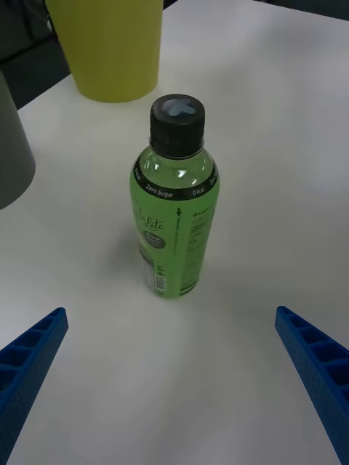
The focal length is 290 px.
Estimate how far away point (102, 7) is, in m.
0.383
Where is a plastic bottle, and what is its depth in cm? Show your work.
Location: (175, 210)
Edge pixels: (132, 202), (219, 189)
Apparent size = sqrt((219 - 132)^2 + (202 - 189)^2) = 88 px
Physical size: about 6.0 cm
Distance = focal length * physical size / apparent size = 290 * 6.0 / 88 = 19.8 cm
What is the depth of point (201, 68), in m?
0.586
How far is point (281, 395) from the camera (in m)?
0.260
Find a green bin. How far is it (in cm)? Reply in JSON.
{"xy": [109, 47], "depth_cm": 43.0}
